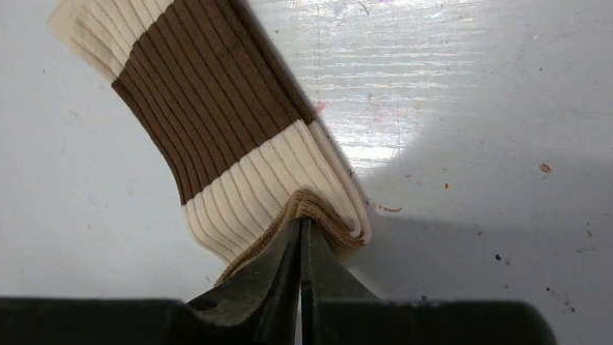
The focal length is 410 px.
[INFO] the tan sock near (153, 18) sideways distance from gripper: Left by 6.1 centimeters.
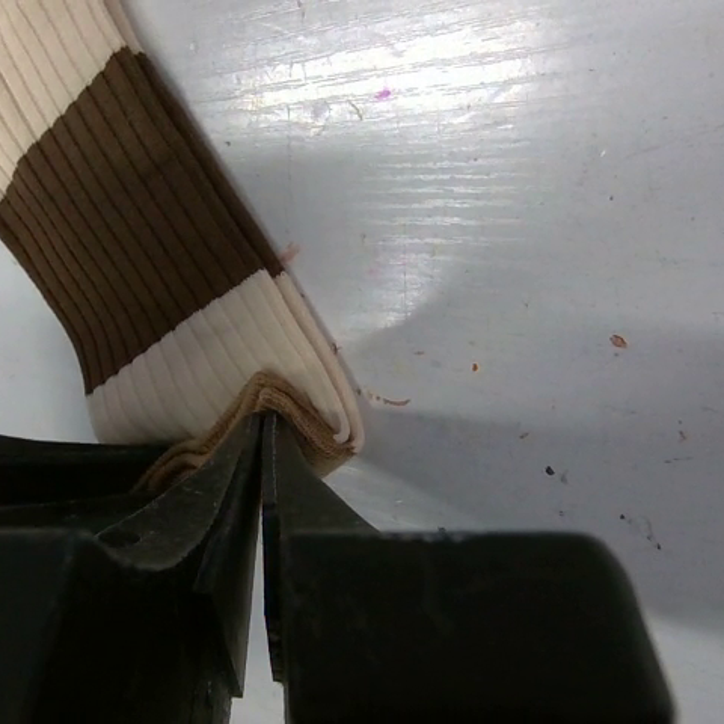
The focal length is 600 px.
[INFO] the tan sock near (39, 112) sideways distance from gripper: Left by 6.5 centimeters.
